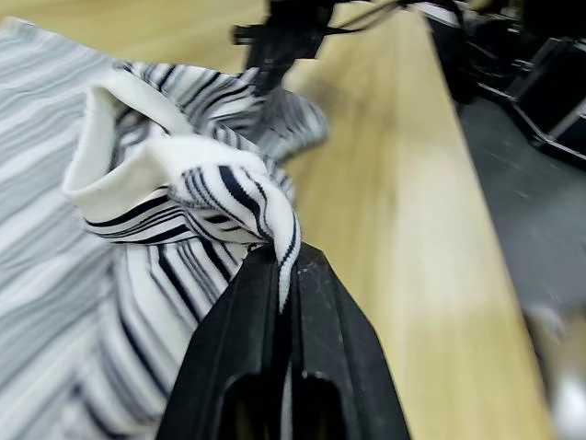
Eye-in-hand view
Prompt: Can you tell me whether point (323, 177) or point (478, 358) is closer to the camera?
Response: point (478, 358)

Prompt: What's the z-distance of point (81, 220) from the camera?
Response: about 14.0 centimeters

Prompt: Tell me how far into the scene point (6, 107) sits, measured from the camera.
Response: about 18.8 centimeters

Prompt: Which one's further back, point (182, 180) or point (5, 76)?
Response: point (5, 76)

